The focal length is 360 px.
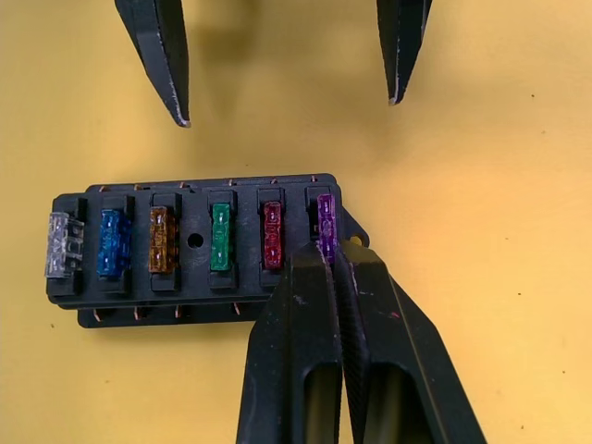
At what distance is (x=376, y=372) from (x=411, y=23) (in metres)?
0.101

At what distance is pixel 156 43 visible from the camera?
0.364 ft

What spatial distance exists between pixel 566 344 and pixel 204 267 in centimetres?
13.1

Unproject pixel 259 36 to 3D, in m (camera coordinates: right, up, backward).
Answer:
(-0.016, 0.078, -0.156)

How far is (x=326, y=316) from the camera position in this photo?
66 mm

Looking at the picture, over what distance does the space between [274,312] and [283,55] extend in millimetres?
121

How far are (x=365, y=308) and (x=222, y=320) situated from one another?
71mm

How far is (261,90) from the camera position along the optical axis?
5.95 inches

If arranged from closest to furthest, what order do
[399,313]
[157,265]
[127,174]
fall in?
[399,313], [157,265], [127,174]

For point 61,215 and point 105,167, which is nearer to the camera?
point 61,215

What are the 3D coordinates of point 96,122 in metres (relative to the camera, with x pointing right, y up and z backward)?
(-0.082, 0.039, -0.148)

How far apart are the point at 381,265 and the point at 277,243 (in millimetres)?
39

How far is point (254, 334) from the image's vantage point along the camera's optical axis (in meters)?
0.066

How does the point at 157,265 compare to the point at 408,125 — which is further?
the point at 408,125

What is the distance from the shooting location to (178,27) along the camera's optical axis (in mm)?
121

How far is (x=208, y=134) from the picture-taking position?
0.148 meters

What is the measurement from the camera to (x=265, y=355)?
0.063 m

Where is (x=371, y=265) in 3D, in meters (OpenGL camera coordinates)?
(0.016, -0.010, -0.079)

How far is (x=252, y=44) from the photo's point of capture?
6.10 inches

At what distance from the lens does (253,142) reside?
0.147 m

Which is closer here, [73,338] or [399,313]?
[399,313]

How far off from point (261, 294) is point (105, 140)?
0.094m

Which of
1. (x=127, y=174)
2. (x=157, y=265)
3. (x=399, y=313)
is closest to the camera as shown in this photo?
(x=399, y=313)
